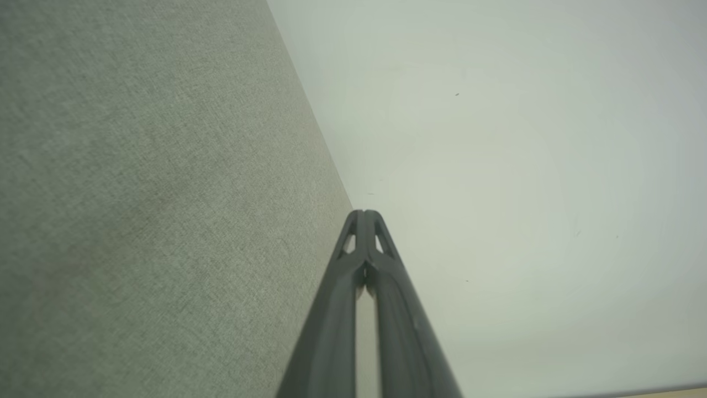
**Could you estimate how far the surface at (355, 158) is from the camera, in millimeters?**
656 mm

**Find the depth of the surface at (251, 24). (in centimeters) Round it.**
29 cm

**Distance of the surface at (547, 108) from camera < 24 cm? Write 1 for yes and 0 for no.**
0

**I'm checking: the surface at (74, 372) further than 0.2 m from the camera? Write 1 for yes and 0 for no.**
0

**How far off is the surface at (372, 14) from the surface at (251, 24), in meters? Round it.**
0.30 m

